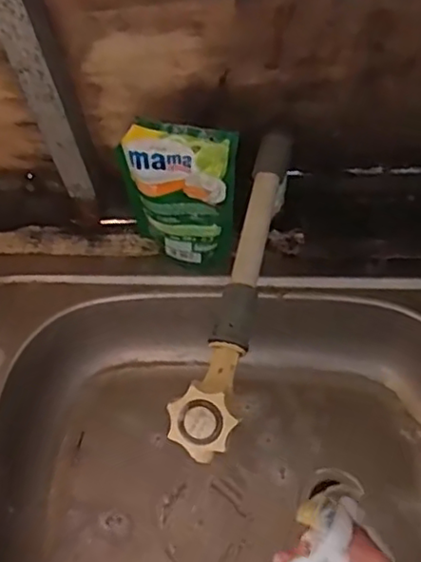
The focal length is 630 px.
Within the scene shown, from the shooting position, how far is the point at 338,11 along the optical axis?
506mm

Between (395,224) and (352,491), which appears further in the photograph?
(395,224)

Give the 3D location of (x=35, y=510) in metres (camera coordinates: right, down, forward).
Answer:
(-0.179, 0.234, 0.629)

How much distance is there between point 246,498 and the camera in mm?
656

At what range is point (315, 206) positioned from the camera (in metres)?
0.690

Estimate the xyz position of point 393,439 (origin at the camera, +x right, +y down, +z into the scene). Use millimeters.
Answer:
(198, 172, 687)

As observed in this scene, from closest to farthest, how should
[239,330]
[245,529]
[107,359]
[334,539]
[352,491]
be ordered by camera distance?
[334,539], [352,491], [239,330], [245,529], [107,359]

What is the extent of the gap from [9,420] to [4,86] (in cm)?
32.2

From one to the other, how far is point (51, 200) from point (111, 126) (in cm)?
14.7

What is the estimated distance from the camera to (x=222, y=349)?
0.496m

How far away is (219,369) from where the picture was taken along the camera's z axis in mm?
491

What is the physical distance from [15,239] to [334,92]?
37.0cm

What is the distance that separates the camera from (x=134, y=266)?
0.686 metres

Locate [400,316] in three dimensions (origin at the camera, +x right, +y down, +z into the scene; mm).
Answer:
(194, 37, 656)

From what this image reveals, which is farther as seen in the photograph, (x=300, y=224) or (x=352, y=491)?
(x=300, y=224)

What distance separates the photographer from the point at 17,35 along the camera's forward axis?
48.0 centimetres

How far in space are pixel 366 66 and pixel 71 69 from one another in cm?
25.4

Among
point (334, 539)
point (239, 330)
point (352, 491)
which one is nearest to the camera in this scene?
point (334, 539)

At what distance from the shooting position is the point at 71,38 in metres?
0.524

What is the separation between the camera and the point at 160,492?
659 mm

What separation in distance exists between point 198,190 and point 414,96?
0.700ft

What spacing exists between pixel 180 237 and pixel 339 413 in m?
0.263

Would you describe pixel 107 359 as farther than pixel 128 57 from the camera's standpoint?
Yes
